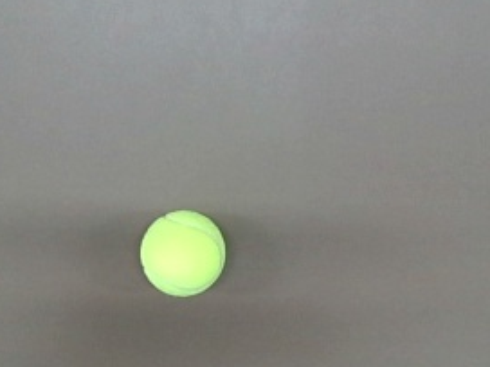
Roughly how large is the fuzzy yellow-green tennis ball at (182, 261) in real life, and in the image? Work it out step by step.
Real size ~ 6.2 cm
Opposite edges: (182, 211), (182, 295)
Size in pixels = 295 - 211 = 84 px
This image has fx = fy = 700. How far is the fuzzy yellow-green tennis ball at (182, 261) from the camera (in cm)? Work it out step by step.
Depth = focal length * real size / size in pixels = 700 * 6.2 / 84 = 51.7 cm
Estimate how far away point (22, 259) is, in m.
0.570
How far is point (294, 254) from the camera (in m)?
0.571
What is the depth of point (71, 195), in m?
0.563
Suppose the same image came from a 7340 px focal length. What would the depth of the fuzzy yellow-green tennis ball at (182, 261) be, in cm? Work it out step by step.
Depth = focal length * real size / size in pixels = 7340 * 6.2 / 84 = 541.8 cm
